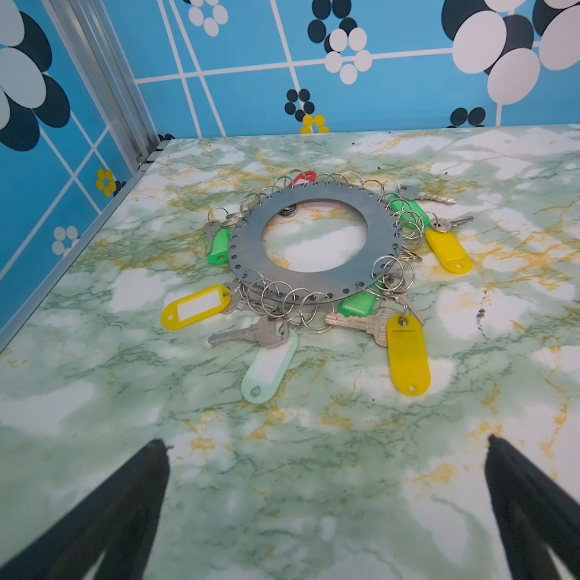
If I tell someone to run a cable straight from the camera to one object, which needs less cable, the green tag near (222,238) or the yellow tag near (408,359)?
The yellow tag.
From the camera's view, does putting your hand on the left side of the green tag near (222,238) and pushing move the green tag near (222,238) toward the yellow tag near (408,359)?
Yes.
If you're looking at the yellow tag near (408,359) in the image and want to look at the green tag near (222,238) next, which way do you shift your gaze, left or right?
Left.
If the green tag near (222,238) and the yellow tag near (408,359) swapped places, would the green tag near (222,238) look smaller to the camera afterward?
No.
